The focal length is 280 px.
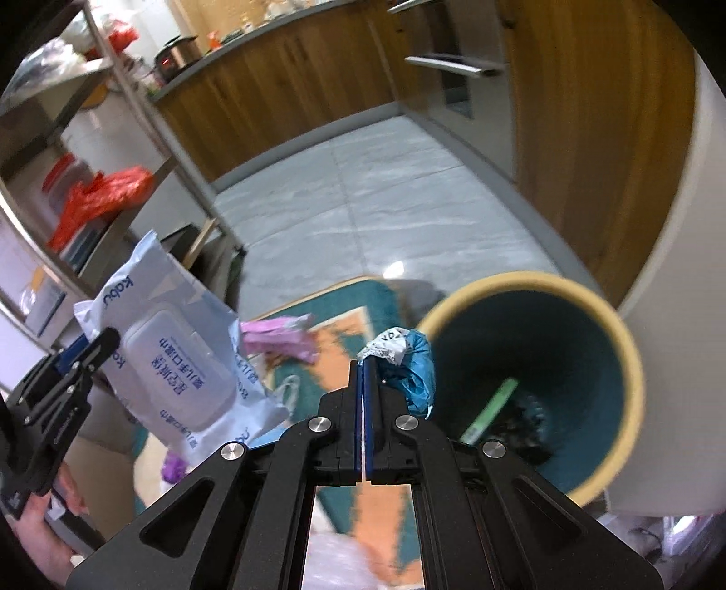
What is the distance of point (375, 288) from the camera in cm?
37.2

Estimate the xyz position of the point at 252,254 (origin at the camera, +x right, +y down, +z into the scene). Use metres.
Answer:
(-0.391, -0.161, 0.930)

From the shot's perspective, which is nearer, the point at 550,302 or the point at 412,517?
the point at 412,517

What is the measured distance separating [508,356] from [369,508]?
0.274m

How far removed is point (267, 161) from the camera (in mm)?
1402

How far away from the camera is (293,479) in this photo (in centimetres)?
5.6

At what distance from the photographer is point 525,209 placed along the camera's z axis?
0.581 metres

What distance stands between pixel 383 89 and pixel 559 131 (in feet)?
4.017

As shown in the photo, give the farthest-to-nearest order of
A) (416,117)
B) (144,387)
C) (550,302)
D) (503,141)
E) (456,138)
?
(416,117), (456,138), (503,141), (550,302), (144,387)

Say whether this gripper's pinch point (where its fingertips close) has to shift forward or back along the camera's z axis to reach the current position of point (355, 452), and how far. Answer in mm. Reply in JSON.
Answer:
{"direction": "back", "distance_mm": 57}

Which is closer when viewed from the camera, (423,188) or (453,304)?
(453,304)

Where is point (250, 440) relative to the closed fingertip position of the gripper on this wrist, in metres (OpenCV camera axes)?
(-0.090, 0.073, 0.059)

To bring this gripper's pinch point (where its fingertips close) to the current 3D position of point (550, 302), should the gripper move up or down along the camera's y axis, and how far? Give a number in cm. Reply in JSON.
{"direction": "up", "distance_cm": 3.4}

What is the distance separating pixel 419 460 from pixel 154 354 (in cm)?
20.0

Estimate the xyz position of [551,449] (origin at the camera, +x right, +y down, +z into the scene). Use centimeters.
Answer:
(26.7, 21.3, 29.0)

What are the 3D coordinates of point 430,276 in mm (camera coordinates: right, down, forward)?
(156, -55, 640)

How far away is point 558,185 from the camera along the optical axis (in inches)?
15.79

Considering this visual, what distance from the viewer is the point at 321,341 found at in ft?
1.127

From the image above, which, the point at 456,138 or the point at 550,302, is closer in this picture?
the point at 550,302

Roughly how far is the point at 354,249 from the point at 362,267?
3.05 inches

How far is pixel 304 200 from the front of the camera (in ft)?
3.401

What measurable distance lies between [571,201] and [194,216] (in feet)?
4.968

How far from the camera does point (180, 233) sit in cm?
71.4

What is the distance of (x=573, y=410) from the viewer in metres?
0.271

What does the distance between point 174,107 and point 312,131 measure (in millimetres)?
819

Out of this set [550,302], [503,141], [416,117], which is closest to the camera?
[550,302]

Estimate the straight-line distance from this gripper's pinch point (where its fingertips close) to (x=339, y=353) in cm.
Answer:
19.9
